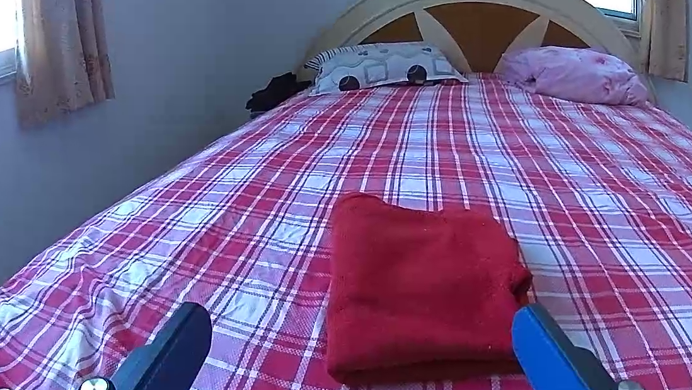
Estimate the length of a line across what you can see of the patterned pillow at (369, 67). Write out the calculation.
Physical span ≈ 54.3 cm
Edges: (315, 72), (448, 60)
Span in pixels = √((448 − 315)² + (72 − 60)²) = 134 px
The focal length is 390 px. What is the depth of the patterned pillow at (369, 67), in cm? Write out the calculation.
Depth = focal length × physical span ÷ span in pixels = 390 × 54.3 ÷ 134 = 158.0 cm
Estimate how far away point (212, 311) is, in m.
0.383
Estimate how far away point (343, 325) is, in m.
0.313
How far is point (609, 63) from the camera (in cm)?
134.8
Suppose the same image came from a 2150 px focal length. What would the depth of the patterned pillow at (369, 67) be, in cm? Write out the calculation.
Depth = focal length × physical span ÷ span in pixels = 2150 × 54.3 ÷ 134 = 871.2 cm
